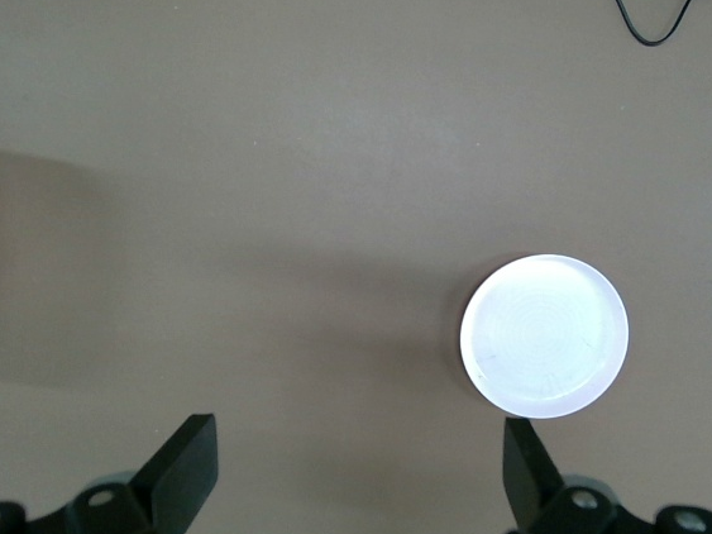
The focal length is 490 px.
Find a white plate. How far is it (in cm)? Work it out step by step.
Location: (544, 322)
Opposite edges: (460, 335), (627, 335)
Apparent span = 627 − 460 = 167 px
Real span ≈ 18.6 cm
Depth = focal length × real span ÷ apparent span = 490 × 18.6 ÷ 167 = 54.6 cm
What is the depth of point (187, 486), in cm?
12.8
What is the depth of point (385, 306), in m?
0.550
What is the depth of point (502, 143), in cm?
53.1
